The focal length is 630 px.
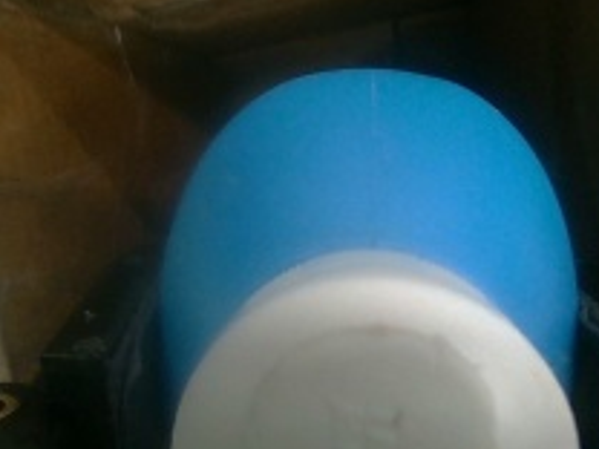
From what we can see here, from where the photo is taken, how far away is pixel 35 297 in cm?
9.9

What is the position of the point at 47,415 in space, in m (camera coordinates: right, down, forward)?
(-0.029, 0.022, 0.071)

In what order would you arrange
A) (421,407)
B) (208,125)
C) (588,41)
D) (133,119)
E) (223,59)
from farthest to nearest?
(223,59), (208,125), (133,119), (588,41), (421,407)

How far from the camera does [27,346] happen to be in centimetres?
8.6

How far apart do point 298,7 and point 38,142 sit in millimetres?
87

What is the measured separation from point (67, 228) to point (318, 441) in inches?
2.80

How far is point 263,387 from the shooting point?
0.197 feet

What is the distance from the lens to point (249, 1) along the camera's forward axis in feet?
0.527

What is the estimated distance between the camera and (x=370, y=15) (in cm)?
20.3

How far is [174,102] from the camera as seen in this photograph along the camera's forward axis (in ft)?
0.582

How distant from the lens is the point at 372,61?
230mm

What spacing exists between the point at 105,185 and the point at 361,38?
0.418ft

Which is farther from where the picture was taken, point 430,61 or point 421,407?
point 430,61

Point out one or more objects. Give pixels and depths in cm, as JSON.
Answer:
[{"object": "cardboard box", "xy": [33, 128], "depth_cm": 11.0}, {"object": "bottle cap", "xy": [375, 441], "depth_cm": 5.8}]

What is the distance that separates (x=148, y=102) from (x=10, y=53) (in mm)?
55

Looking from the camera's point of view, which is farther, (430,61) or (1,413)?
(430,61)

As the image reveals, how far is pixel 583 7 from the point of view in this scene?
10.3cm

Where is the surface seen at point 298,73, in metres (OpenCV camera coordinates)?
(-0.001, -0.056, 0.233)
